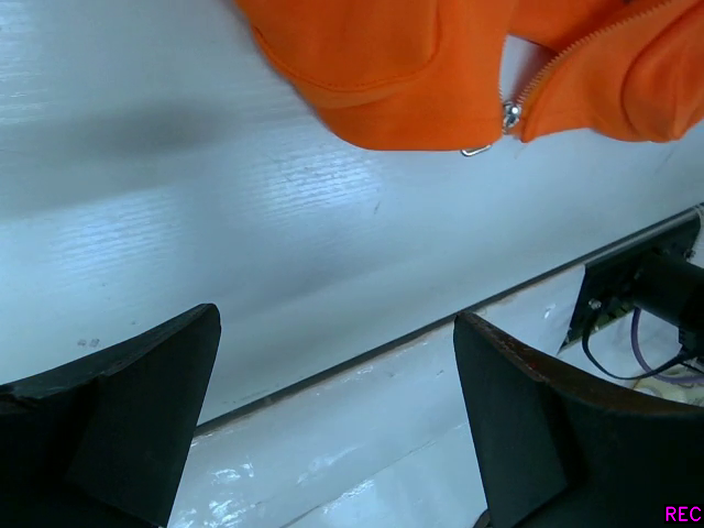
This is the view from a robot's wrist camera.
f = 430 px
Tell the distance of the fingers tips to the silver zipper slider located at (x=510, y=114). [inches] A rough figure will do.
7
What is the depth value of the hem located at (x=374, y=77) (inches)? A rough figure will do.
7
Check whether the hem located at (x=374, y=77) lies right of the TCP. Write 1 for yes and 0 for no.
1
